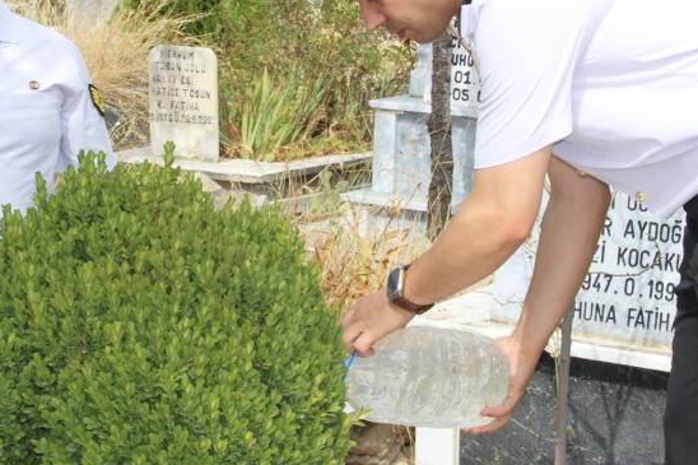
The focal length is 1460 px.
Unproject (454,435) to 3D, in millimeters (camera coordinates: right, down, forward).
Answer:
(324, 627, 4549)

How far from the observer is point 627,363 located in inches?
175

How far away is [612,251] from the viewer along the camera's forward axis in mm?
4784

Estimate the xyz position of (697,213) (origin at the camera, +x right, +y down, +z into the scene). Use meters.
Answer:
(0.65, -0.04, 2.78)

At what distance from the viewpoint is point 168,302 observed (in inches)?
104

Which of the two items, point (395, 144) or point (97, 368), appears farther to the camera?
point (395, 144)

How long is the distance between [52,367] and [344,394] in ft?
1.79

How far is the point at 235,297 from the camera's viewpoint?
8.81 ft

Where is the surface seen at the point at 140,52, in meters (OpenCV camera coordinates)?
(-1.92, -1.65, 13.36)

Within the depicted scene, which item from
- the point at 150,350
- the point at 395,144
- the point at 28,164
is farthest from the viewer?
the point at 395,144

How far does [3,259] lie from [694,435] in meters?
1.38

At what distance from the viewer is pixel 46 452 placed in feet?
8.53

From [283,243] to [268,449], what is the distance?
48cm

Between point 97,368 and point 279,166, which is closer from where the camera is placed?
point 97,368

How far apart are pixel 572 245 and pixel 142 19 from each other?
36.0 feet

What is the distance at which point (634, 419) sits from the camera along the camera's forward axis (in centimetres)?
443

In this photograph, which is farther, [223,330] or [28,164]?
[28,164]

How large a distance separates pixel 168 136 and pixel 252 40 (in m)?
1.81

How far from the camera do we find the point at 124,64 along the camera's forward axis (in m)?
13.3

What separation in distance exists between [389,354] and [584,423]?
36.0 inches

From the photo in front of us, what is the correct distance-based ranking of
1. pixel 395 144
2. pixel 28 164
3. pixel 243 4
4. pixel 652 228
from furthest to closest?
pixel 243 4
pixel 395 144
pixel 652 228
pixel 28 164

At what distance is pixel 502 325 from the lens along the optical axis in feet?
15.8

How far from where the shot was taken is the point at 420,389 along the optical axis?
390cm
